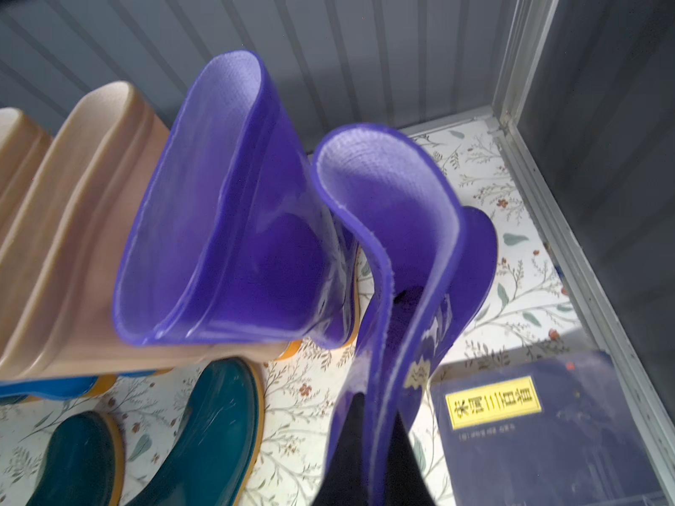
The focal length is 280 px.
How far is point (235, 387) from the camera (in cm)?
32.4
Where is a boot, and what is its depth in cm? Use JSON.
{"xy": [238, 267], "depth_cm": 14.1}
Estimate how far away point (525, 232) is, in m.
0.383
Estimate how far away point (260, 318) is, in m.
0.163
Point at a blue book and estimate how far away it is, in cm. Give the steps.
Location: (542, 441)
Edge pixels: (446, 463), (634, 425)
Apparent size = sqrt((634 - 446)**2 + (463 - 425)**2) = 192 px
Real size ~ 18.3 cm
Depth = focal length * real size / apparent size = 280 * 18.3 / 192 = 26.7 cm
